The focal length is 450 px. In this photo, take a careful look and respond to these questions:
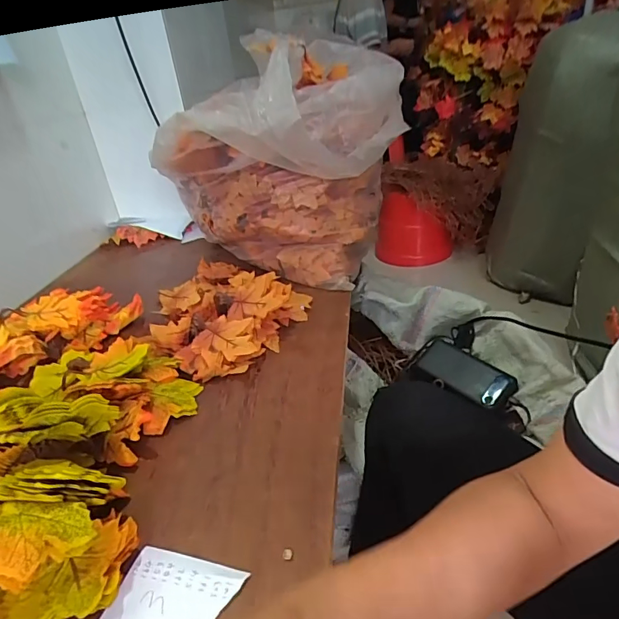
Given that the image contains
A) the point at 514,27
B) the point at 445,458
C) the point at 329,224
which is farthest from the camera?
the point at 514,27

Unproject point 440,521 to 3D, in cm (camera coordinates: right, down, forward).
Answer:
(8.3, 13.4, 28.3)

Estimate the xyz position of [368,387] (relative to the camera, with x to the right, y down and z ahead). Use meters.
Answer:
(0.098, 0.128, 0.743)

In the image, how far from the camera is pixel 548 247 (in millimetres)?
1396

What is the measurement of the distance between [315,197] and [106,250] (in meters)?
0.624

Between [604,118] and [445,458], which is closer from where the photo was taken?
[445,458]

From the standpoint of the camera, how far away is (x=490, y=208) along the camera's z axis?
181.1 centimetres

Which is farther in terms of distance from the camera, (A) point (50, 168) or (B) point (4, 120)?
(A) point (50, 168)

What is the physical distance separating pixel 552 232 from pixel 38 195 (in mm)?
1432

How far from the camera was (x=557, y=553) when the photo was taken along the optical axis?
0.294 m

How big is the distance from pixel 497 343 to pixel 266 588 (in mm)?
560

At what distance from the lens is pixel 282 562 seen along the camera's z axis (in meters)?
0.360

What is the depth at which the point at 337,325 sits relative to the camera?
66.2cm

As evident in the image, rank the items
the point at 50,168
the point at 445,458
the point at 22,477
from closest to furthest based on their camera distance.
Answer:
the point at 22,477, the point at 445,458, the point at 50,168

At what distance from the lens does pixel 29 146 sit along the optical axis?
3.366 ft

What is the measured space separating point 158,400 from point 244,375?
0.109m

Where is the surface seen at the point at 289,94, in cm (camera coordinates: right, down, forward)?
(-3.0, -31.9, 66.7)

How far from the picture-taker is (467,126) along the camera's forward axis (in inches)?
74.14

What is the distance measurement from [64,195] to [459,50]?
1556mm

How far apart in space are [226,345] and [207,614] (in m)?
0.330

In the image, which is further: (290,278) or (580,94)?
(580,94)

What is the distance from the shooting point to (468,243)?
191.7 centimetres

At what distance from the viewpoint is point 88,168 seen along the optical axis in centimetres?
118.1
